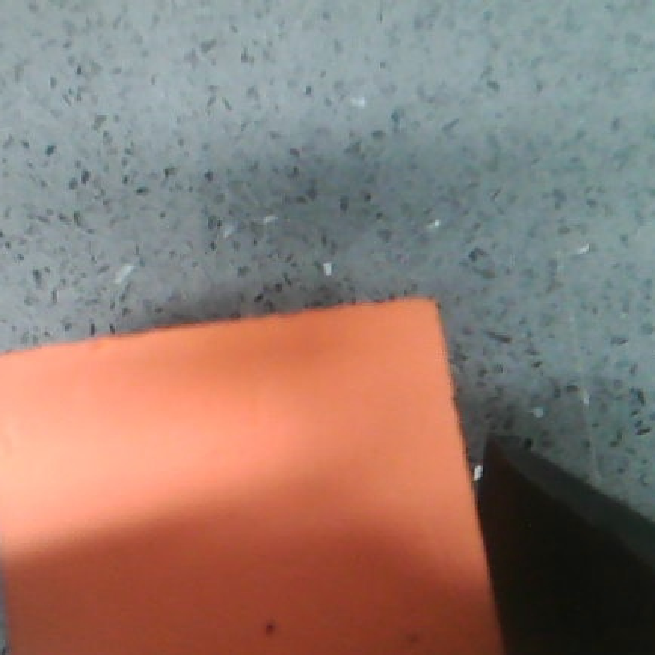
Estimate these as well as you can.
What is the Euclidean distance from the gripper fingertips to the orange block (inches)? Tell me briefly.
Roughly 1.2 inches.
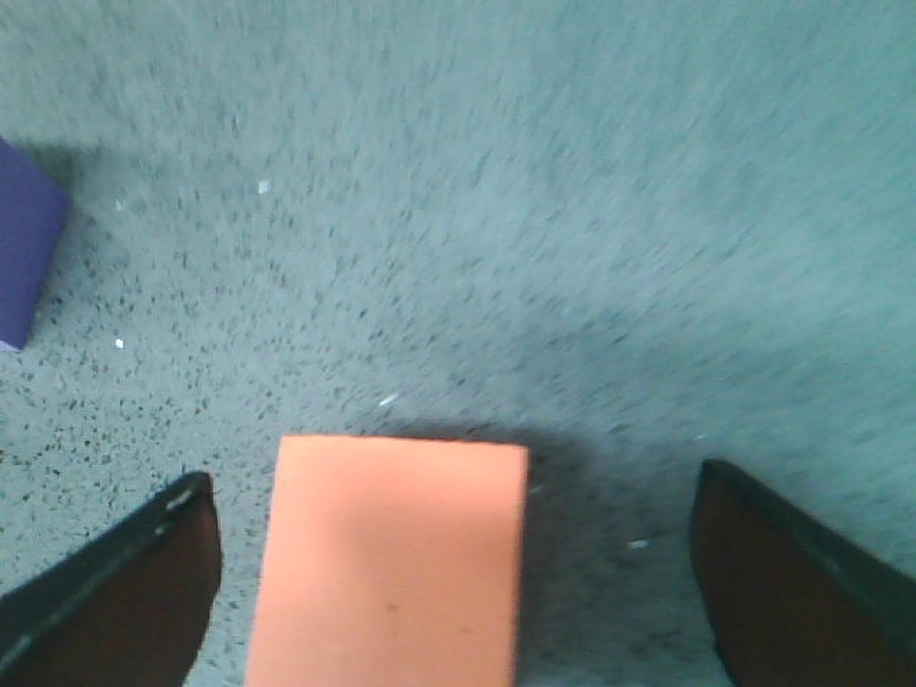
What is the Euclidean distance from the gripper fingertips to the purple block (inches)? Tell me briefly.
Roughly 8.3 inches.
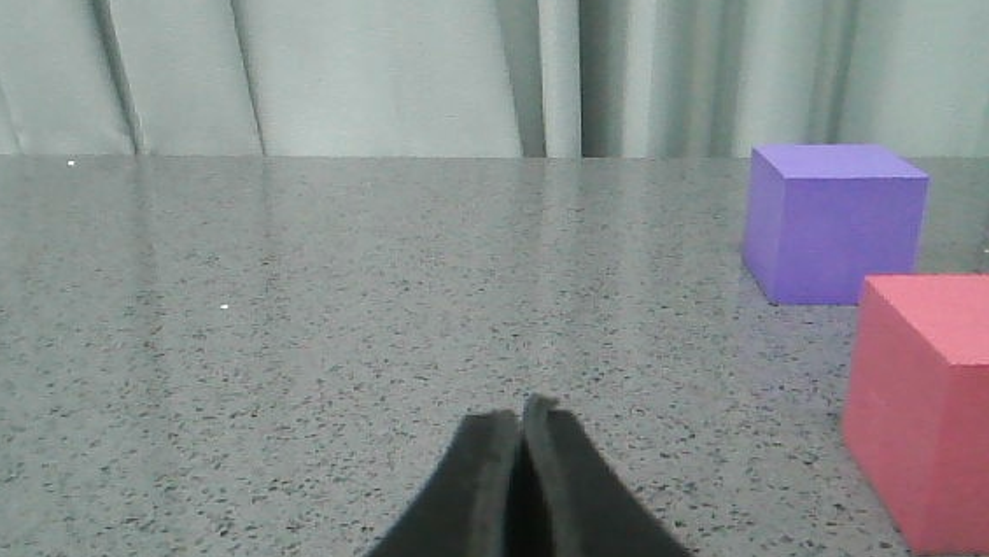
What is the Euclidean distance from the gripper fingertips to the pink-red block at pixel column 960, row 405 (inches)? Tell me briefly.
Roughly 6.1 inches.
